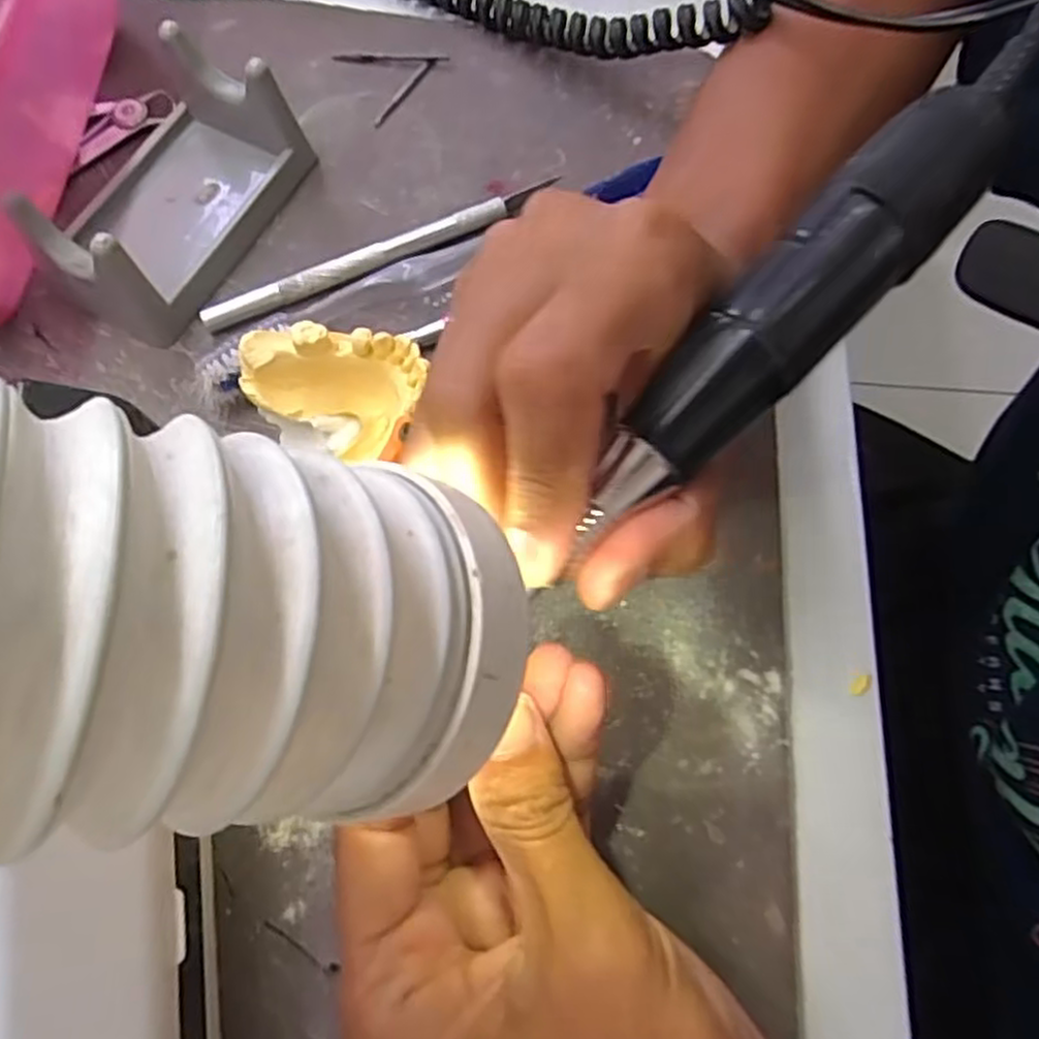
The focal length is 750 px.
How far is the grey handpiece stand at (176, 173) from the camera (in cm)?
25.8
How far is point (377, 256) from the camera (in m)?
0.265
